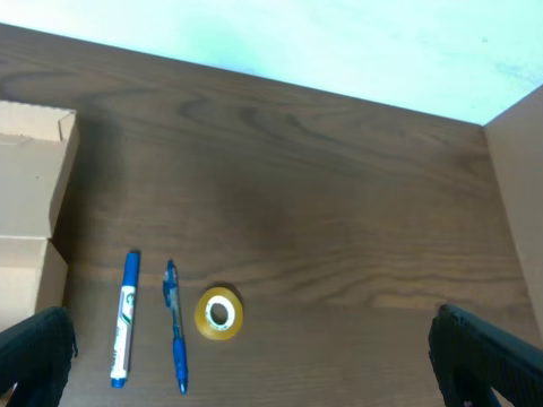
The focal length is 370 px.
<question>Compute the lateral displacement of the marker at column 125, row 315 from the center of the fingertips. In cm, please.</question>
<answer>left by 13.5</answer>
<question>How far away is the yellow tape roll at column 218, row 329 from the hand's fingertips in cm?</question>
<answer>33.5</answer>
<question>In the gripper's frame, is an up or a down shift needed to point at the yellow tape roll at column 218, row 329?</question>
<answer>down</answer>
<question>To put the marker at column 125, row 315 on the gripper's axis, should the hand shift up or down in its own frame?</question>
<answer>down</answer>
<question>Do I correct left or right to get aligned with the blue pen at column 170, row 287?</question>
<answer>left</answer>
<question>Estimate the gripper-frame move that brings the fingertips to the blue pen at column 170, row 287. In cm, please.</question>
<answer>left by 9.4, down by 19.7, forward by 27.5</answer>
